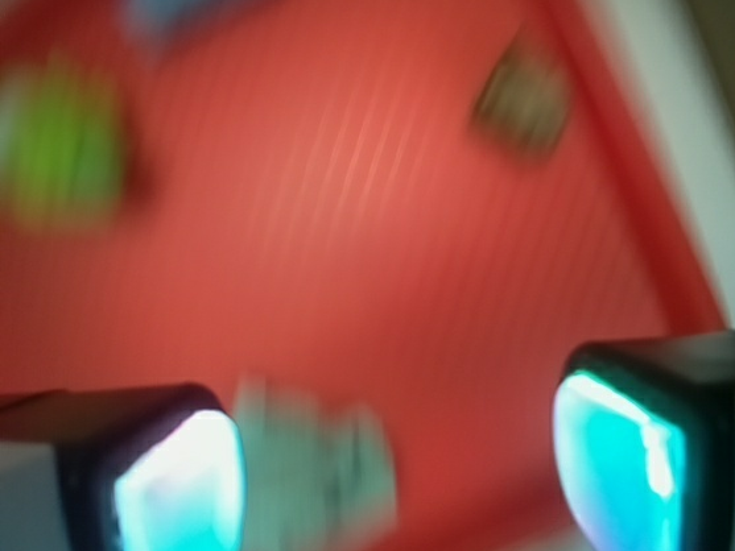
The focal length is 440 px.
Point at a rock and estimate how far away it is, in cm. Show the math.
Position in the image: (521, 99)
Endpoints: (504, 143), (550, 60)
Apparent span = √((550 − 504)² + (143 − 60)²) = 95 px
Physical span ≈ 3.9 cm
Distance from the camera = focal length × physical span ÷ apparent span = 440 × 3.9 ÷ 95 = 18.1 cm
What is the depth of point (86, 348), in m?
0.190
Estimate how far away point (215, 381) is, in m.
0.189
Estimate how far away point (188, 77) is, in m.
0.182
